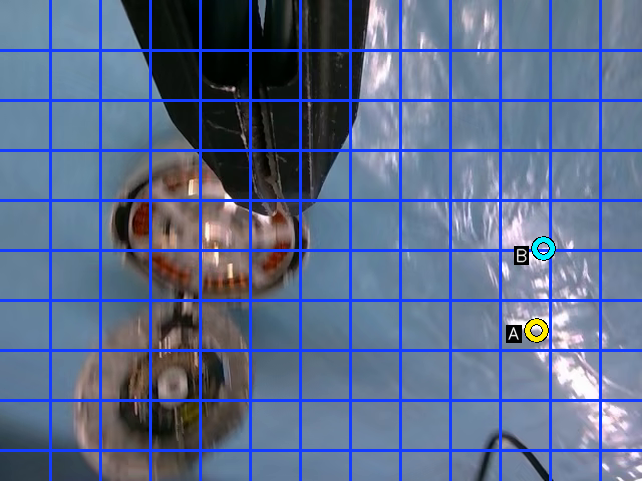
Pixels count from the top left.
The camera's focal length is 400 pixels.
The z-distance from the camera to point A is thirty centimetres.
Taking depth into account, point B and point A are nine centimetres apart.
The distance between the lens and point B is twenty-five centimetres.
